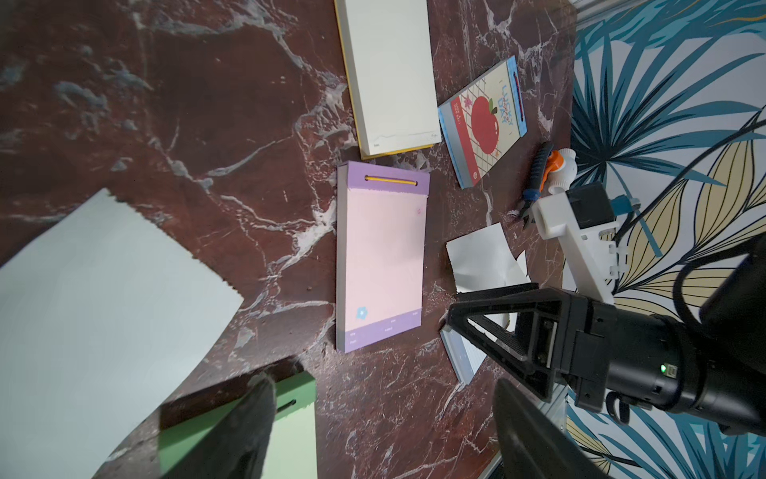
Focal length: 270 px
[INFO] left/right shift for the crumpled page at x=480, y=261: Right by 124 mm.
[INFO] jaw tips to the crumpled page at x=480, y=261 forward along the approach axis: 227 mm.
